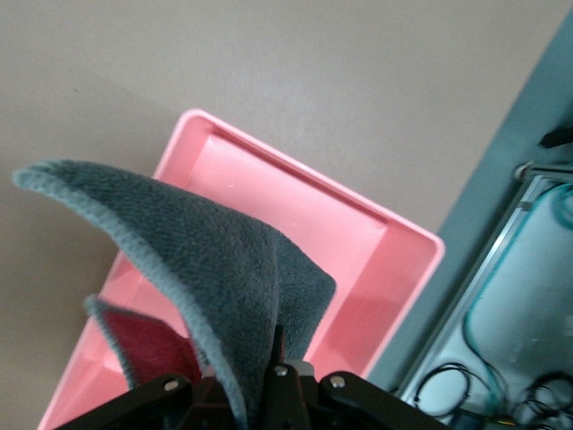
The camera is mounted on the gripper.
From the camera, how far is the point at (x=317, y=270)? 21.1 cm
What's the distance between the open pink bin at (x=313, y=175) and the point at (x=317, y=270)? 11.2 cm
I'm wondering how far the cloth at (x=224, y=260) is from the point at (x=38, y=310). 37.6 cm
Which is nearer in depth, the cloth at (x=224, y=260) or the open pink bin at (x=313, y=175)? the cloth
How much distance separates the camera from the point at (x=393, y=141)? 37.1 cm
I'm wondering how far the point at (x=445, y=53) is from the point at (x=106, y=62). 34.2 cm
What's the distance to the point at (x=415, y=37) from the camera position? 35.3 cm
